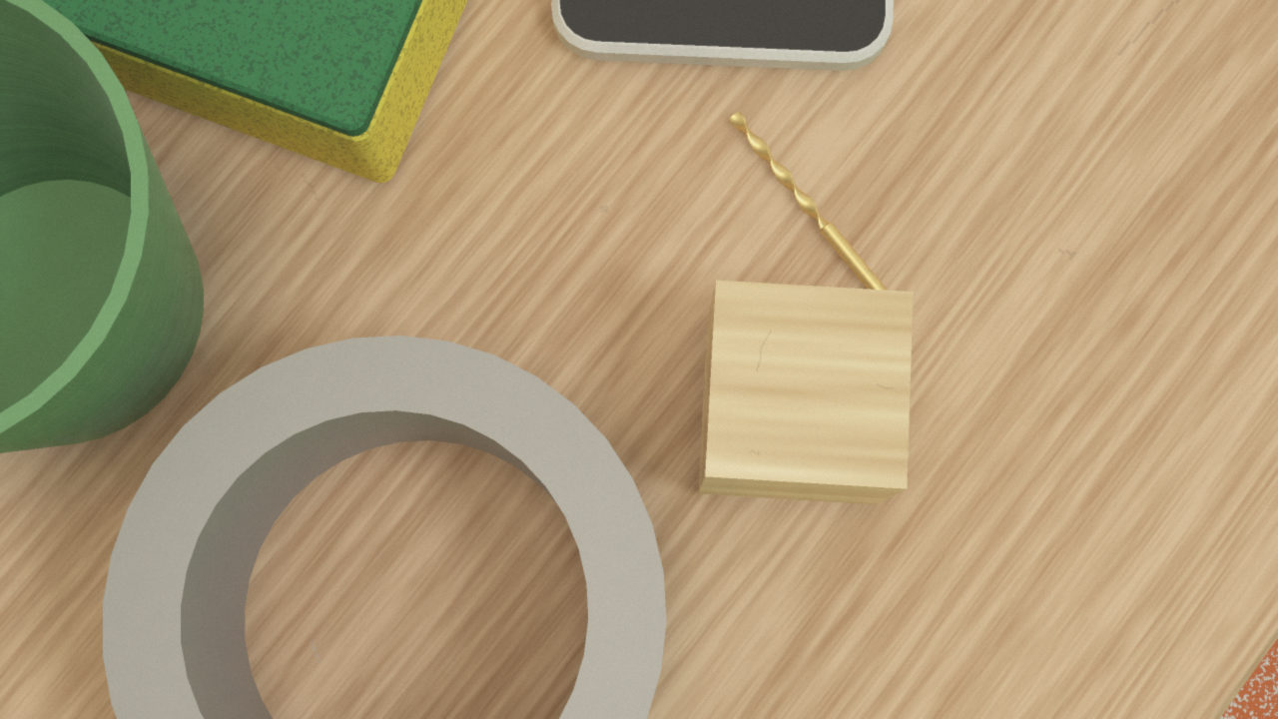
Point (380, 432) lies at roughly 0.326 m from the camera.
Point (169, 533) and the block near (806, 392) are 0.124 m apart.
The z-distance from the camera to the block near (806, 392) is 0.307 m.
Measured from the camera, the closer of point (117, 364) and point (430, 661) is point (117, 364).
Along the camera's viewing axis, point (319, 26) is 0.318 m out.
